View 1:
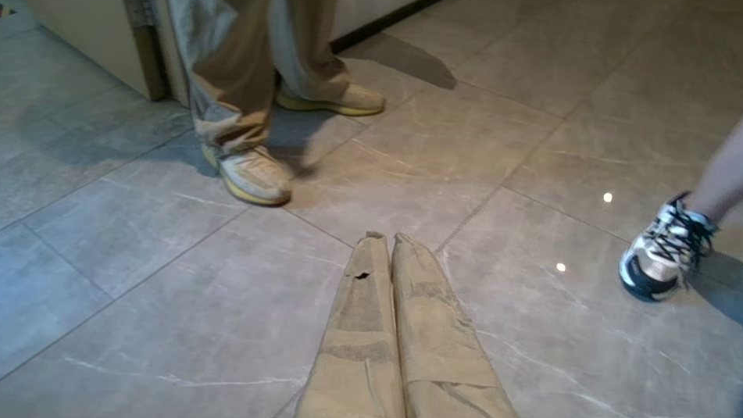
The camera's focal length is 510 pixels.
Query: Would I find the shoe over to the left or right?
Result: right
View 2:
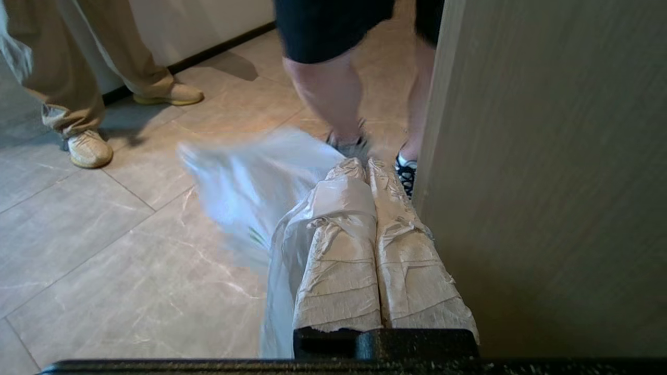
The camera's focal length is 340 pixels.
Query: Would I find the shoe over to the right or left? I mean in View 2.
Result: left
